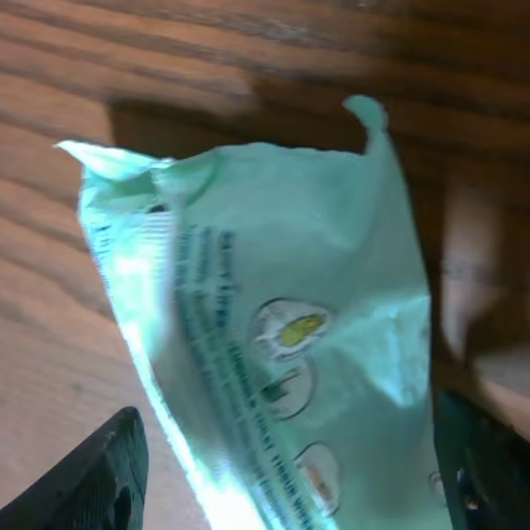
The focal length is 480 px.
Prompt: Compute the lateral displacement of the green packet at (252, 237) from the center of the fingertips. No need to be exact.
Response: left: 4 millimetres

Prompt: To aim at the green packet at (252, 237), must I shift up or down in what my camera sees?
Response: up

